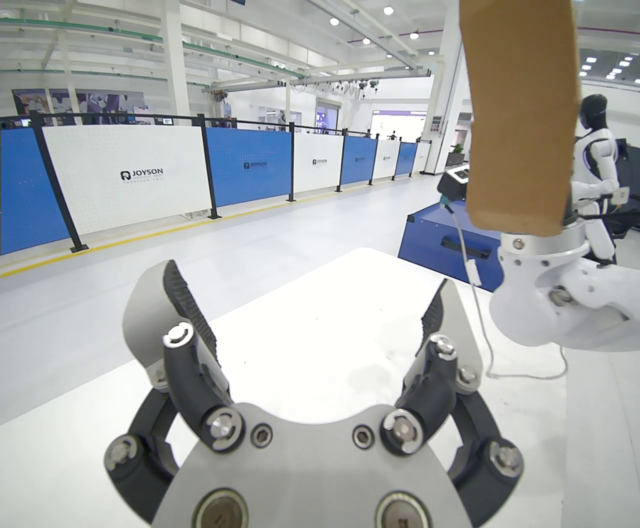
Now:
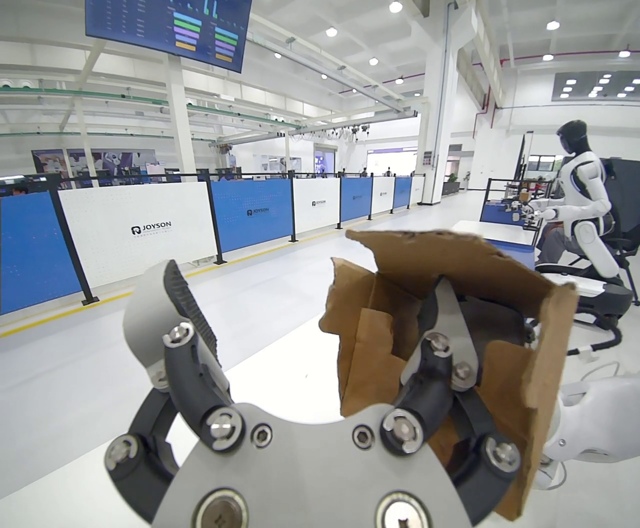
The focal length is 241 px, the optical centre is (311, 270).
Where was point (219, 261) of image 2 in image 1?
[213, 215]
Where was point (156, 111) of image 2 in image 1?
[145, 48]
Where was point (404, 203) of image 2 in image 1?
[407, 171]
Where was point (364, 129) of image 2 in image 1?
[372, 84]
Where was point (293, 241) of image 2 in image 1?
[290, 200]
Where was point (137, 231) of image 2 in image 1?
[126, 176]
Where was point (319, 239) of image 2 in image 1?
[318, 201]
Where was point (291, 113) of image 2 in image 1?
[294, 60]
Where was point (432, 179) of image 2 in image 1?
[438, 148]
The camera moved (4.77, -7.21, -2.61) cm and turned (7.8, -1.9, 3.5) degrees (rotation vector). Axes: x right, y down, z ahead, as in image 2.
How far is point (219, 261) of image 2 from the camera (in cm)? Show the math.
In image 1: (213, 215)
Lens distortion: small
Corrected for the turn = (213, 215) rotated by (-7.8, 1.9, -3.5) degrees = (222, 255)
Parallax in y = 255 - 261 = -6 px, too small to triangulate
Depth: about 321.9 cm
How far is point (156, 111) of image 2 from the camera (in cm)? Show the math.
In image 1: (145, 48)
Lens distortion: too large to triangulate
Depth: about 497.0 cm
